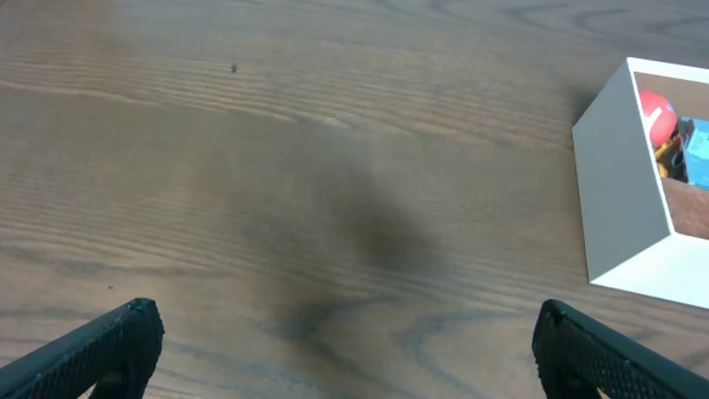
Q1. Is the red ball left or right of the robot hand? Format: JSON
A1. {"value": "right"}

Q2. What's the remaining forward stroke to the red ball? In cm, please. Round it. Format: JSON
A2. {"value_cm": 27}

